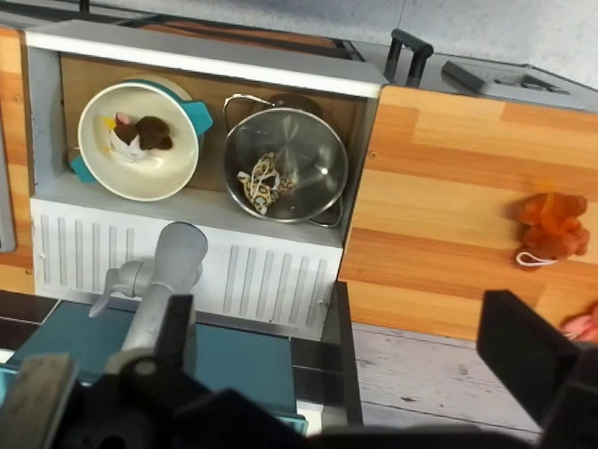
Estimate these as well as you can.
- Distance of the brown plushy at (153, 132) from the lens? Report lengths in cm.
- 53 cm
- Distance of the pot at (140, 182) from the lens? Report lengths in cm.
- 56 cm
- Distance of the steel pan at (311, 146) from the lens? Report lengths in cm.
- 54 cm
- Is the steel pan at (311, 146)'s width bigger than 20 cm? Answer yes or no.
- no
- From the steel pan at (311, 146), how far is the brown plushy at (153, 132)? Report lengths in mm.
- 161 mm
